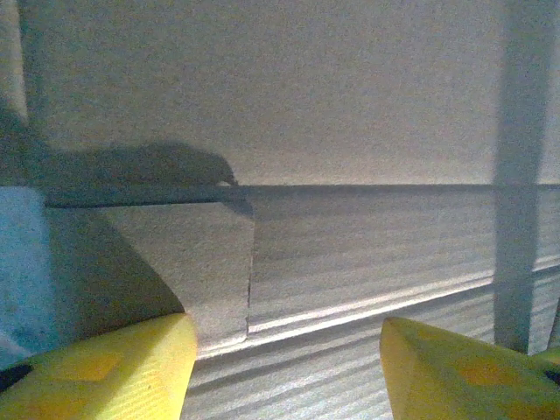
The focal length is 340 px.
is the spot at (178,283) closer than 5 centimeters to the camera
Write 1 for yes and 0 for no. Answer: 0
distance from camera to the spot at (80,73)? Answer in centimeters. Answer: 7.2
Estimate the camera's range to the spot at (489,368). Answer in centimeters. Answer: 6.7
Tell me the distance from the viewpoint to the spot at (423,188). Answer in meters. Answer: 0.133
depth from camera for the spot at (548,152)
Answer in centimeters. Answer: 17.6
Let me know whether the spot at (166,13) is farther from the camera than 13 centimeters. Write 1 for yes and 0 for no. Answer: 0
